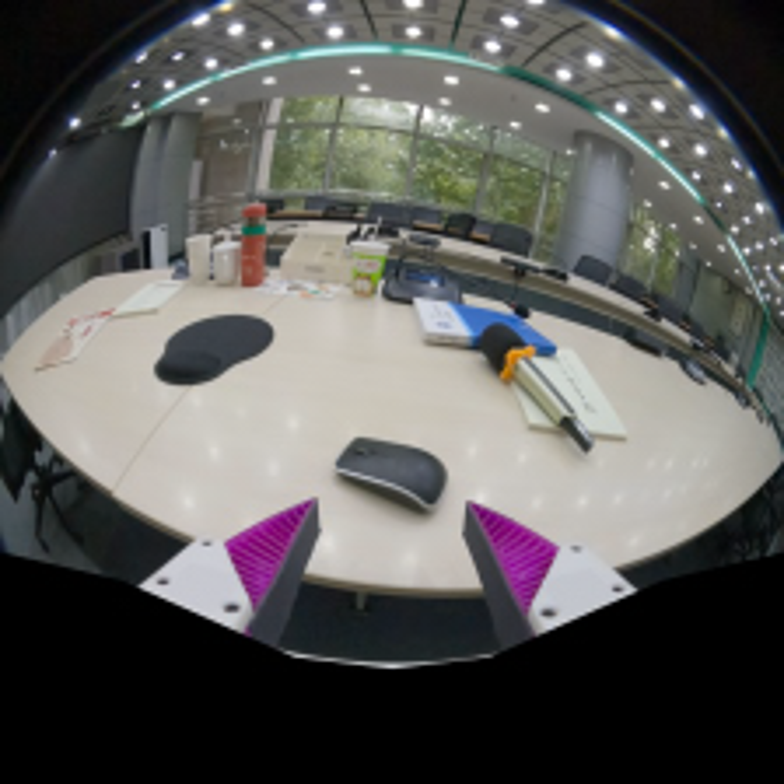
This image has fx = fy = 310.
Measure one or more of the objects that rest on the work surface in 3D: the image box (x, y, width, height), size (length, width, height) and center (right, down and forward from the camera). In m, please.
- black computer mouse: [336, 438, 112, 73], [0.101, 0.056, 0.027], [-0.001, 0.079, 0.286] m

